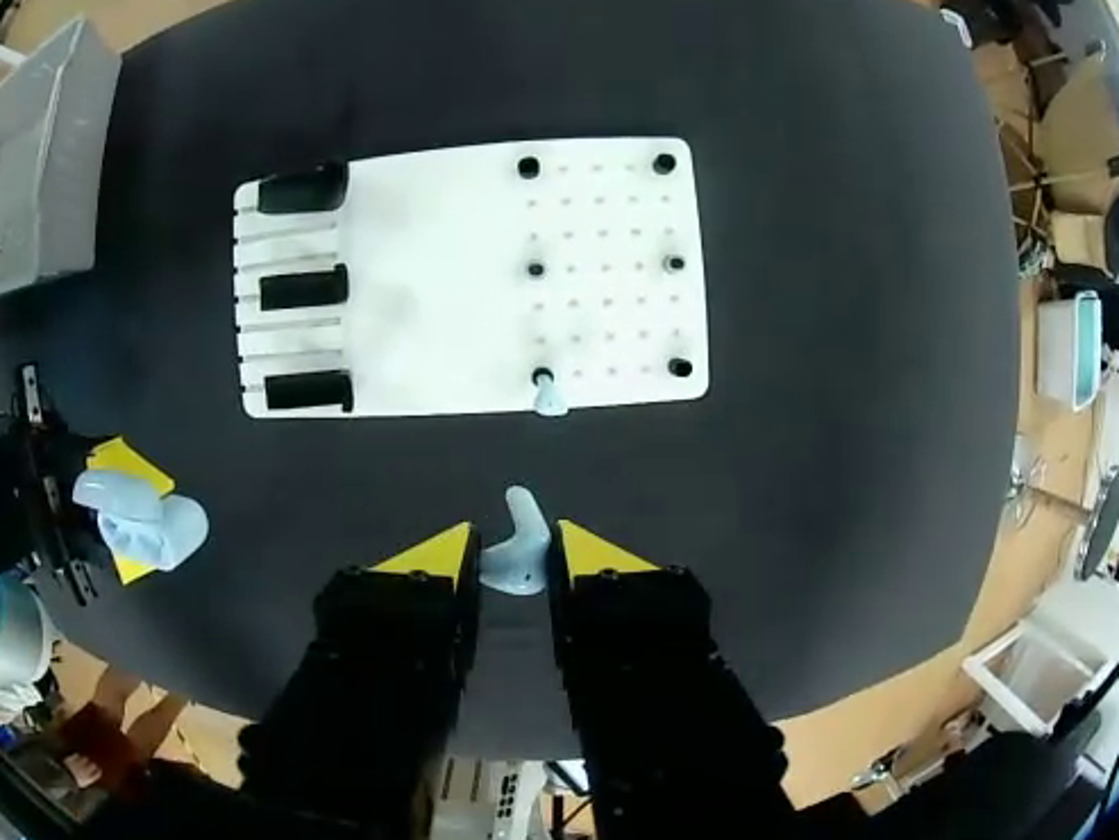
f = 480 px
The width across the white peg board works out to 16 cm.
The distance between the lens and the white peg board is 27 cm.
